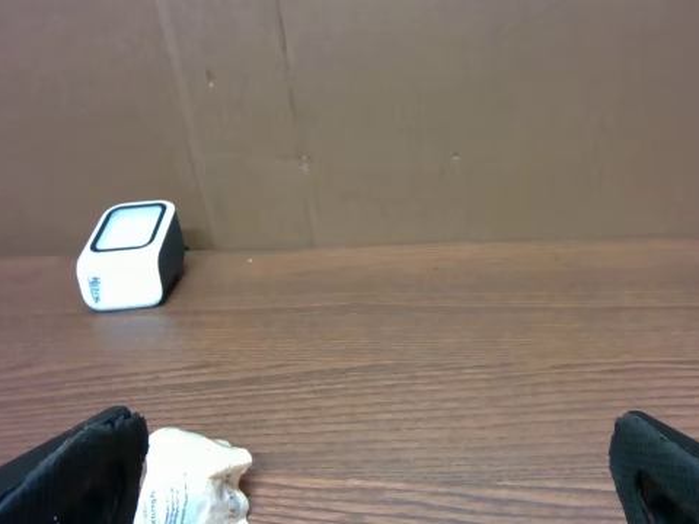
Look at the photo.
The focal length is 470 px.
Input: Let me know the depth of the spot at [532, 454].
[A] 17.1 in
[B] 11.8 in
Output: B
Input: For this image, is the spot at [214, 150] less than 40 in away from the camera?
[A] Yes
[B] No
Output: A
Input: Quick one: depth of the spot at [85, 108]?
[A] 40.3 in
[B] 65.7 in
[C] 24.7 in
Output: C
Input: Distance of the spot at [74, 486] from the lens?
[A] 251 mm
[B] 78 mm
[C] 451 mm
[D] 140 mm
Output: B
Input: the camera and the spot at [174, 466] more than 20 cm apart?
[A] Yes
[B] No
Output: A
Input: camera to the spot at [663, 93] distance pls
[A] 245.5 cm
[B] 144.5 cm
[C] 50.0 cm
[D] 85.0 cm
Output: C
